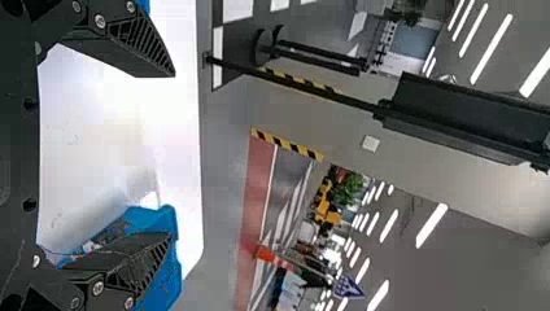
Looking at this photo, what's the depth of point x=426, y=207? 5.22 m
Depth reading at point x=265, y=117? 2.77 m
Camera distance of point x=177, y=112? 0.55 m
How far off is point x=461, y=200 from whoever took this picture? 2.33 m
Depth of point x=417, y=157 from the viewer? 2.33 m
How far into the scene is point x=470, y=279, counting from the camera? 3.05 m
From the camera's point of view, is point x=349, y=27 more than 10 m away? no
I need the actual distance from point x=349, y=27 to point x=265, y=117, not the on-screen one. 4.24 m
